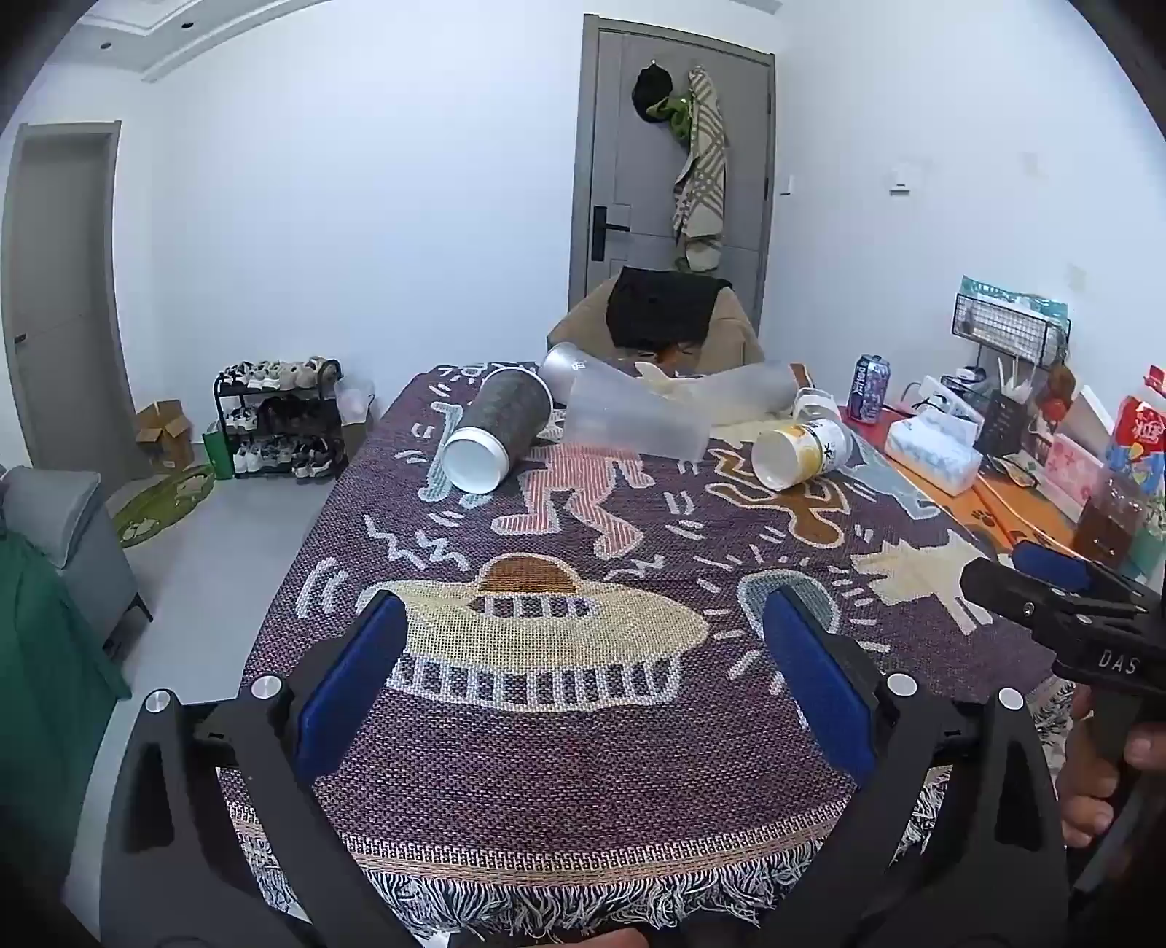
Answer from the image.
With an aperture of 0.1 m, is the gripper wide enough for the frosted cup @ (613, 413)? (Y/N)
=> Y
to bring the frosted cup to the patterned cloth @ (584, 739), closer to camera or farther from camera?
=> closer
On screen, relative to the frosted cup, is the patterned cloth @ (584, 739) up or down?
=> down
